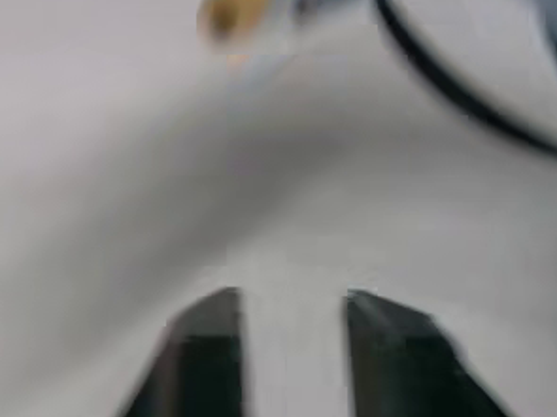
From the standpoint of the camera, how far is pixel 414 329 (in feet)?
0.277

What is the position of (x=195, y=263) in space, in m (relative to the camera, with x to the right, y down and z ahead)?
(-0.032, 0.021, 0.279)

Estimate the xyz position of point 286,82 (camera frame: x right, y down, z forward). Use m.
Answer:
(0.003, -0.066, 0.401)

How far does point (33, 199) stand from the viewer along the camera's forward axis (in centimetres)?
27.8

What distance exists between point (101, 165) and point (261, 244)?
7.4 cm

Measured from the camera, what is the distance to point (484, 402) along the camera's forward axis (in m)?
0.074

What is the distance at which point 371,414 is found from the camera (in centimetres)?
8.1

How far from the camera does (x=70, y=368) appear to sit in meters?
0.226

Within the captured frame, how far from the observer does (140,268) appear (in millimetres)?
268

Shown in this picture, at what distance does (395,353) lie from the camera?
3.15 inches

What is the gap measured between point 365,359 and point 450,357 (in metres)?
0.011

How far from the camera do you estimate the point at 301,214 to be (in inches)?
12.68

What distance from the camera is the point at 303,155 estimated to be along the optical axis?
0.356m

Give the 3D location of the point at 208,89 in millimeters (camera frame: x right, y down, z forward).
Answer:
(-35, -59, 373)
